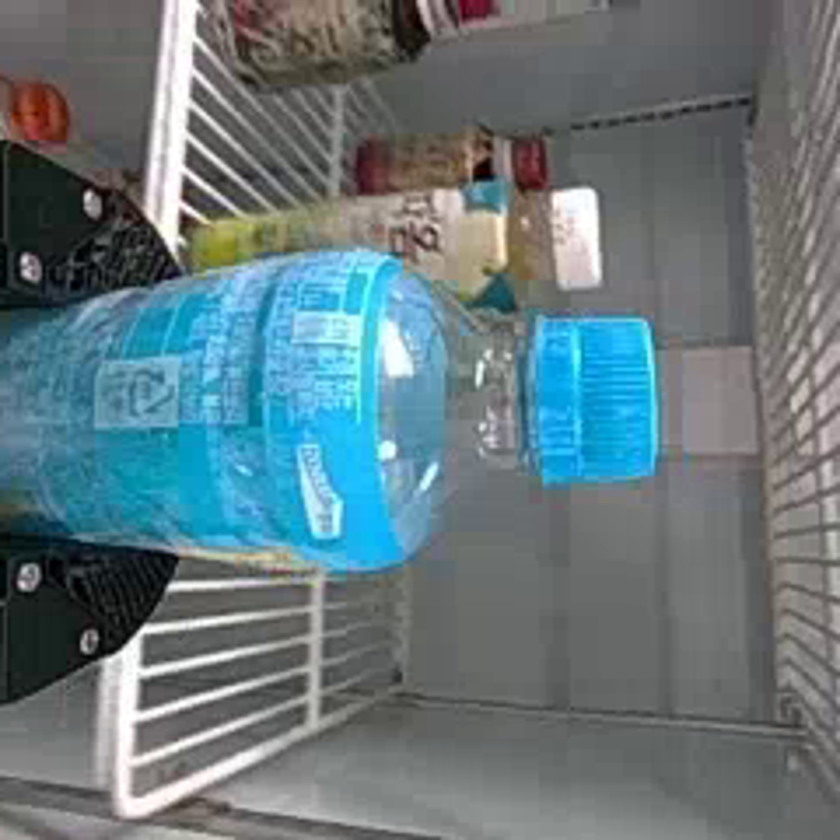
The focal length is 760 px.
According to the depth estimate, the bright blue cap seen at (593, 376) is 13.8 cm from the camera.
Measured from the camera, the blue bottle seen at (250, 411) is 12.6 cm away.
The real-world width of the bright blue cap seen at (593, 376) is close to 2.3 cm.
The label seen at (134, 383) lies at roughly 13.4 cm from the camera.
